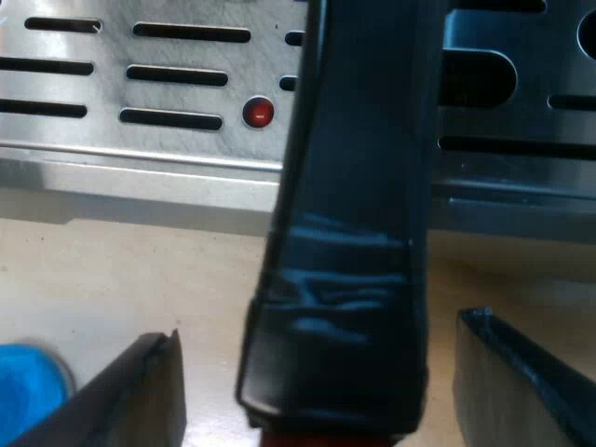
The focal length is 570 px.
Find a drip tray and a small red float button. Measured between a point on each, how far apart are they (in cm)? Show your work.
Drip tray: pixel (186, 84), depth ≈ 20.0 cm
Small red float button: pixel (257, 112), depth ≈ 19.6 cm
Gap across the image ≈ 2.7 cm
Depth gap = 20.0 − 19.6 = 0.4 cm
Straight-line distance = √(gap across the image² + depth gap²) = √(2.7² + 0.4²) = 2.7 cm
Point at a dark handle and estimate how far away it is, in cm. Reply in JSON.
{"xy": [349, 233], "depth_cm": 7.9}
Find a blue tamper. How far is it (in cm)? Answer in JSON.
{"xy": [26, 384], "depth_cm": 23.4}
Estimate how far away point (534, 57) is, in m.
0.186
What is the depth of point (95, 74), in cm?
20.4
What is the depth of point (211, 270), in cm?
24.9
